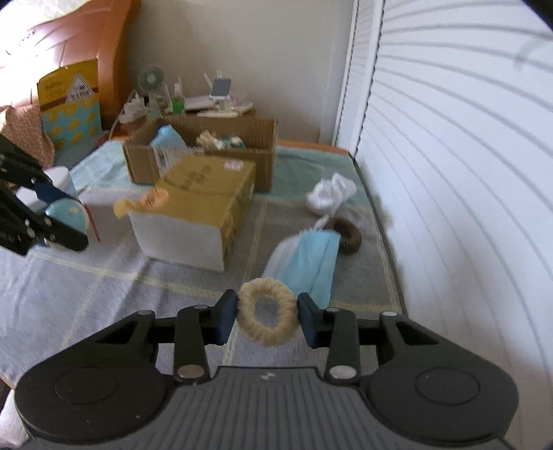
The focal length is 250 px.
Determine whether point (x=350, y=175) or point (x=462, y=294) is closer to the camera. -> point (x=462, y=294)
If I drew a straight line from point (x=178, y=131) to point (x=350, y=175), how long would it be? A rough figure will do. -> 32 centimeters
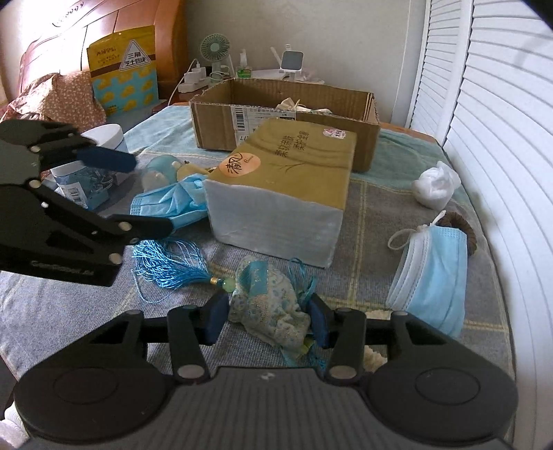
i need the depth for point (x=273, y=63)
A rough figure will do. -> 83 centimeters
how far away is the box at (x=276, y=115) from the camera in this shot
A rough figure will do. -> 26 centimeters
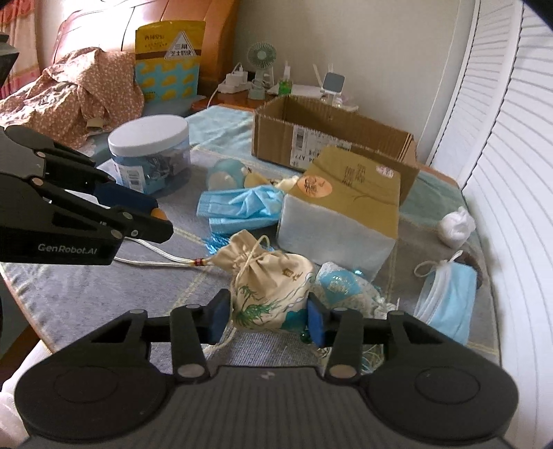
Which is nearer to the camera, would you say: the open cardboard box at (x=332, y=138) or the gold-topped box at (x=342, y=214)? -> the gold-topped box
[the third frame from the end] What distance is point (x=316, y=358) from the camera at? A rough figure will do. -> 18 centimeters
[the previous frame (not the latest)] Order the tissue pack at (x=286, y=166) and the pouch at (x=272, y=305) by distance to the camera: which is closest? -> the pouch
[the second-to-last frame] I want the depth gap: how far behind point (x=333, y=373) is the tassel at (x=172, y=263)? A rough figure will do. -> 13 centimeters
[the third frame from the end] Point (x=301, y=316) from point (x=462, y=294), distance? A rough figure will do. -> 13 centimeters
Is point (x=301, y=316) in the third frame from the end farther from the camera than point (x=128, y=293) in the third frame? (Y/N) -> N
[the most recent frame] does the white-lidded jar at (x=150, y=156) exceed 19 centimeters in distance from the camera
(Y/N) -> Y
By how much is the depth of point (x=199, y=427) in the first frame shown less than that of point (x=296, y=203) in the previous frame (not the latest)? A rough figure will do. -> 12 centimeters
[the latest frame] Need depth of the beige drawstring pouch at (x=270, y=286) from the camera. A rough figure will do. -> 13 centimeters
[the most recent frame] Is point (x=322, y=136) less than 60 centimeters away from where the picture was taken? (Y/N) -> Y
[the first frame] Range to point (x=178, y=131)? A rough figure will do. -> 43 centimeters
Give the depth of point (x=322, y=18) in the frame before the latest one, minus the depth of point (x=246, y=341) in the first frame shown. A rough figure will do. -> 46 centimeters
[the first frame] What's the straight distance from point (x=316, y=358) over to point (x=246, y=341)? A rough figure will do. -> 6 centimeters
